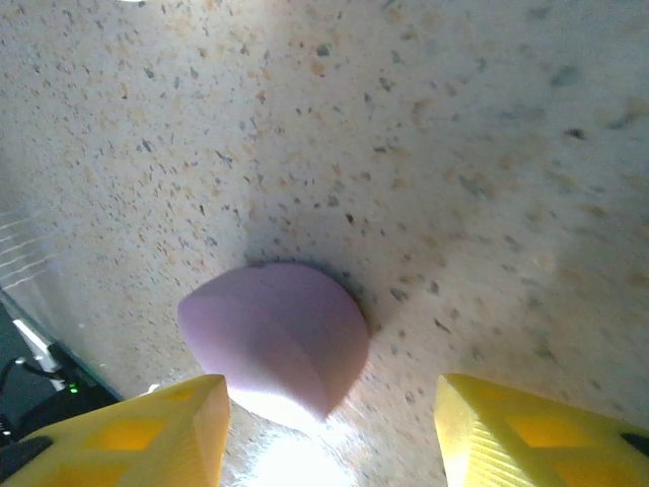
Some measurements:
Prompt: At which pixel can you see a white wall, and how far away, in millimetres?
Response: I can't spot any white wall.

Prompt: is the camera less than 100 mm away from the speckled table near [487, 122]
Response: yep

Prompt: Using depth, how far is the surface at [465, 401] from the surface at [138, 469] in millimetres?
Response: 57 mm

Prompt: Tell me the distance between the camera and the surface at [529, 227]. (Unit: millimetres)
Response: 67 mm

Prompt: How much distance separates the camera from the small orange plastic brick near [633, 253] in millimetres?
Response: This photo doesn't show any small orange plastic brick.

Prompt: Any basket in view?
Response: nope

